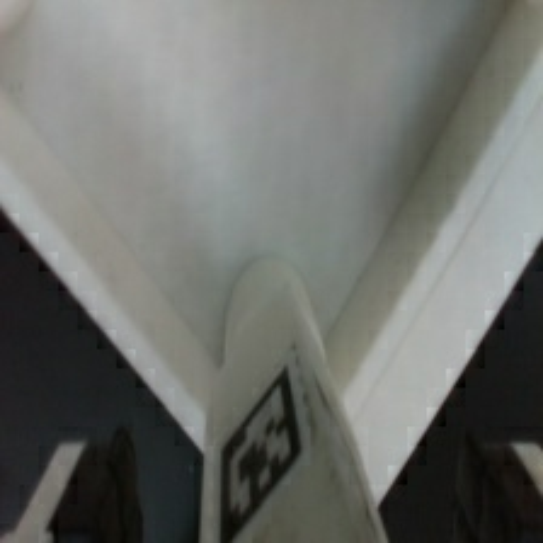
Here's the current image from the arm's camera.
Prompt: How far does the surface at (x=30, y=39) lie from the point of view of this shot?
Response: About 12.3 centimetres.

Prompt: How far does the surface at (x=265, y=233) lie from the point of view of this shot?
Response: About 14.3 centimetres.

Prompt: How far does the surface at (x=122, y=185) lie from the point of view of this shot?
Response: About 13.4 centimetres.

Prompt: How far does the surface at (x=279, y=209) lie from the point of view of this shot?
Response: About 14.2 centimetres.

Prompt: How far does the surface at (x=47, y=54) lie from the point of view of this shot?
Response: About 12.4 centimetres.

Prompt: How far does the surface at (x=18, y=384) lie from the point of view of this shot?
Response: About 14.4 centimetres.

